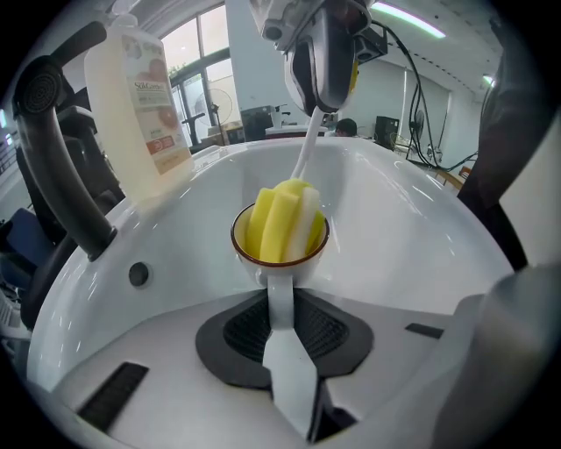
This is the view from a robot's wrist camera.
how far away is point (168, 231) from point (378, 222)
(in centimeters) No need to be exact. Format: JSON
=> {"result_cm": 24}
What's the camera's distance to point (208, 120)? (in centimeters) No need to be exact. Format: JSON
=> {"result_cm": 284}
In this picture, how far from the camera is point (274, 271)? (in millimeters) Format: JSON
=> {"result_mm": 97}
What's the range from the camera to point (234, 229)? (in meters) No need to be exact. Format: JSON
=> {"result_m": 0.11}
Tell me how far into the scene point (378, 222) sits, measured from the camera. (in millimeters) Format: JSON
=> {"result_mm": 135}
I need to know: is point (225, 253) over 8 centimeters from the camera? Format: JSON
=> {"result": true}
